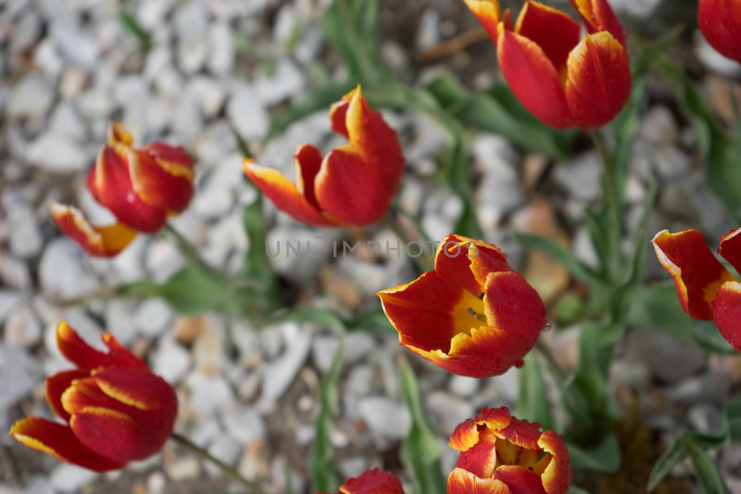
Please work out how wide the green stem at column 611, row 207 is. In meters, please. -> ~0.005 metres
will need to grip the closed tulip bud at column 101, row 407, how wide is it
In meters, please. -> ~0.048 metres
